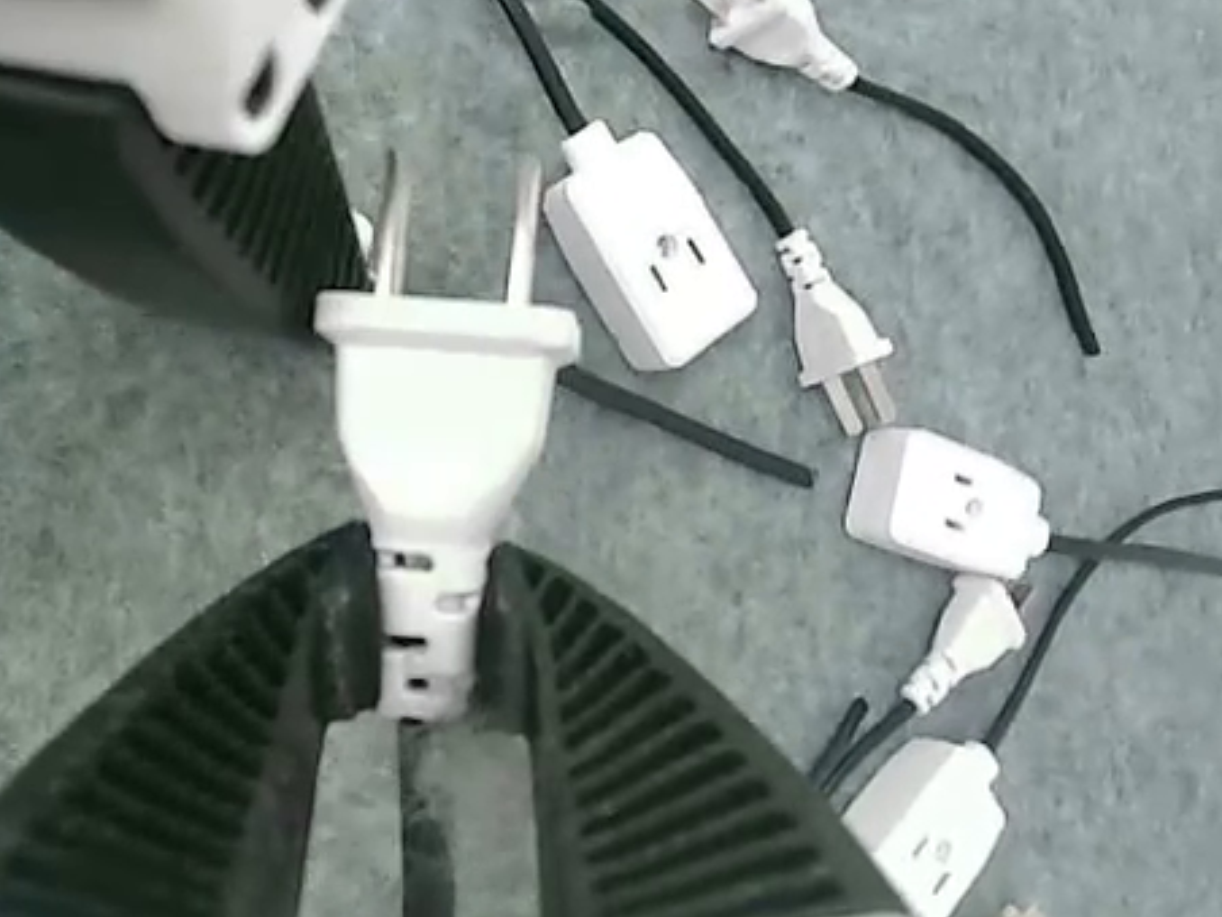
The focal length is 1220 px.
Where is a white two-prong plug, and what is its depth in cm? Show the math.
Pixel: (444, 382)
Edges: (345, 450), (548, 417)
Span in the image = sqrt((548 - 345)^2 + (450 - 417)^2) = 206 px
Actual span ≈ 2.0 cm
Depth = focal length * actual span / span in the image = 1220 * 2.0 / 206 = 11.8 cm
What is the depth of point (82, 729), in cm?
9.6
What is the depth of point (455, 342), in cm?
11.3
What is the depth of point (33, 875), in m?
0.082
